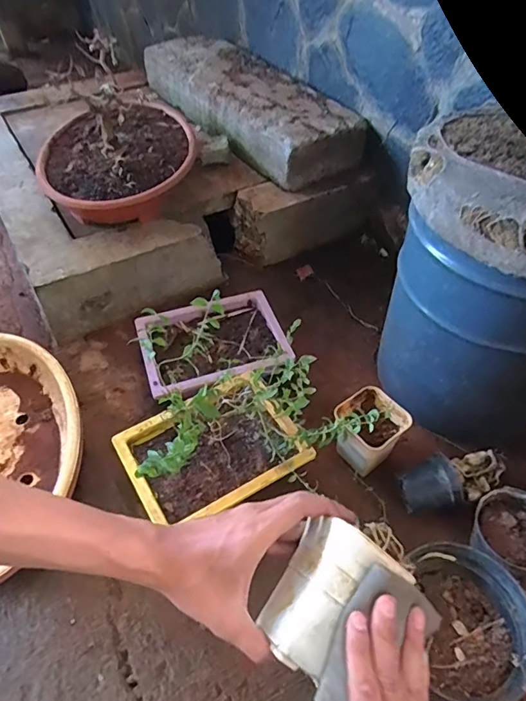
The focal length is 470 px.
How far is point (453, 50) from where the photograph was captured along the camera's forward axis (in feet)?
2.501

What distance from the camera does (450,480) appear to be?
0.619 metres

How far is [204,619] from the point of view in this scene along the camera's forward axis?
35.9cm

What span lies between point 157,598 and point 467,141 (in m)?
0.657

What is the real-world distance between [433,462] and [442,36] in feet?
2.224

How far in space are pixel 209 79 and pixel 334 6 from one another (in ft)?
0.946

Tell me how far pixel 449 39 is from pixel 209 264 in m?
0.544

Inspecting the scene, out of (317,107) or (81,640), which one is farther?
(317,107)

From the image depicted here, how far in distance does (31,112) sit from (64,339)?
64.3 centimetres

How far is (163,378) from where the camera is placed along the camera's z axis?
0.695 meters

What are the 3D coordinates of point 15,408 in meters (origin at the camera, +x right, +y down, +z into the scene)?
(-0.383, 0.090, 0.727)

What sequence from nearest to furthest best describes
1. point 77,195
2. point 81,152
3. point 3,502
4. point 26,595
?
1. point 3,502
2. point 26,595
3. point 77,195
4. point 81,152

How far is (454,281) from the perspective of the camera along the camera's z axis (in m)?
0.554

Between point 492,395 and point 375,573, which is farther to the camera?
point 492,395

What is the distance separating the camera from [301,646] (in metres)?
0.342

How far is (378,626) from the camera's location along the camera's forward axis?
340mm

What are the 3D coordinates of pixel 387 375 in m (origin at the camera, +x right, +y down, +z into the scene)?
(0.201, 0.040, 0.757)

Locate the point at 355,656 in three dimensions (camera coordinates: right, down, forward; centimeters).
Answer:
(6.4, 21.1, 32.5)

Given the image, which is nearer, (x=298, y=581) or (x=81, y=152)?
(x=298, y=581)

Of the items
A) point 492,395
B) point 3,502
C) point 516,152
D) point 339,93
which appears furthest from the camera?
point 339,93

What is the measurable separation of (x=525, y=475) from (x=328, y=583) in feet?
1.546

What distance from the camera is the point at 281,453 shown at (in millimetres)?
631

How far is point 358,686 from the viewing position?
31.1 centimetres
